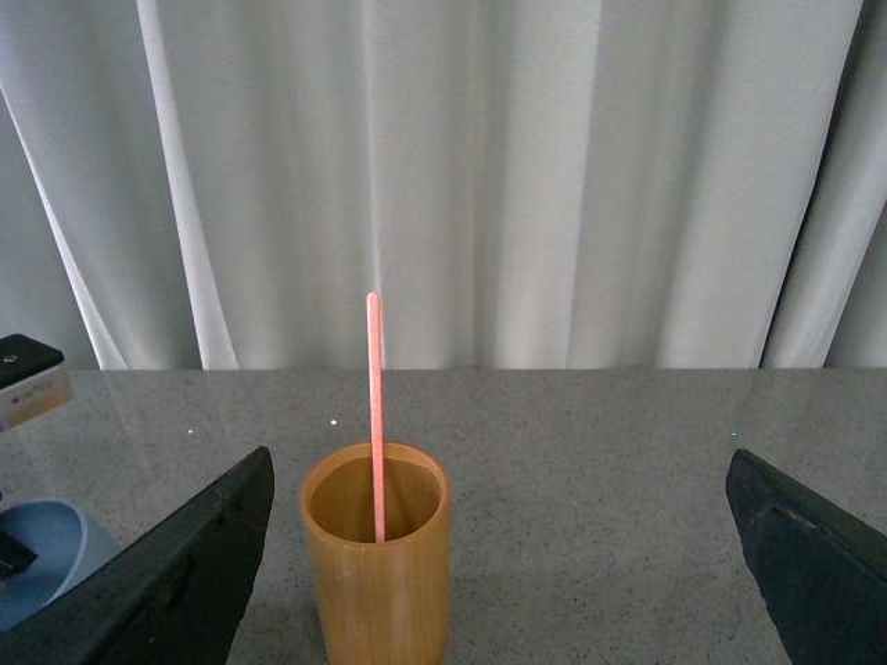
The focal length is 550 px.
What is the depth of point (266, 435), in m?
0.537
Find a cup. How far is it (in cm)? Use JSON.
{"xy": [383, 592], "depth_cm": 28.1}
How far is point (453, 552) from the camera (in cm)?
41.7
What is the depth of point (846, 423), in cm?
55.3
